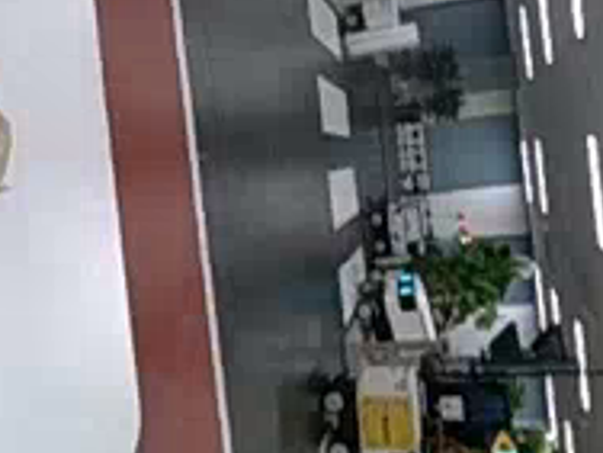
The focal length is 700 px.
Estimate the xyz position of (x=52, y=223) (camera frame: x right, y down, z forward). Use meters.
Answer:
(-0.171, -0.002, 0.460)

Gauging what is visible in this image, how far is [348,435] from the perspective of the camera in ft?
17.855

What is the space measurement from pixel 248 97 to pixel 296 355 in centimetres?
178.0

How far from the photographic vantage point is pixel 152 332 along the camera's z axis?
262.6 centimetres

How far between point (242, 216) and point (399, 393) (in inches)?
82.39

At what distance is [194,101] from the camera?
10.811ft

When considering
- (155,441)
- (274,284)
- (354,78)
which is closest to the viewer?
(155,441)

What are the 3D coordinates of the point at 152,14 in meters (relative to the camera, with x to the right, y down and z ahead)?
(-0.637, -0.900, 2.856)

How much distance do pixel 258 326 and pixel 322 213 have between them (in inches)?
93.18

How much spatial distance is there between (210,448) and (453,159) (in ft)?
44.236

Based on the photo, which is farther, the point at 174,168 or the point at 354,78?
the point at 354,78

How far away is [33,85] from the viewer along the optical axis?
449 millimetres

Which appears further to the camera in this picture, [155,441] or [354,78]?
[354,78]

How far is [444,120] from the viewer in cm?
1558.4

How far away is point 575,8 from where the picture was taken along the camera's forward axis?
829.0 centimetres

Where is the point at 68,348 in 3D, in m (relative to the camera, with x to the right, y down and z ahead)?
(-0.161, 0.084, 0.467)

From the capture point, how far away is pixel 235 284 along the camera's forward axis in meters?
3.653

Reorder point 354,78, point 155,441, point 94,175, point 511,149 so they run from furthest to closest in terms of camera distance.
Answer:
point 511,149, point 354,78, point 155,441, point 94,175

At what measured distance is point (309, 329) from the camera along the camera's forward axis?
5306 millimetres

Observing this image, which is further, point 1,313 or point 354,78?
point 354,78

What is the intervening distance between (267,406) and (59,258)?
3700mm

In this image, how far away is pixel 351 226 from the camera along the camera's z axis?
7.924m

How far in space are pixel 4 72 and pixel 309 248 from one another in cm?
518.3
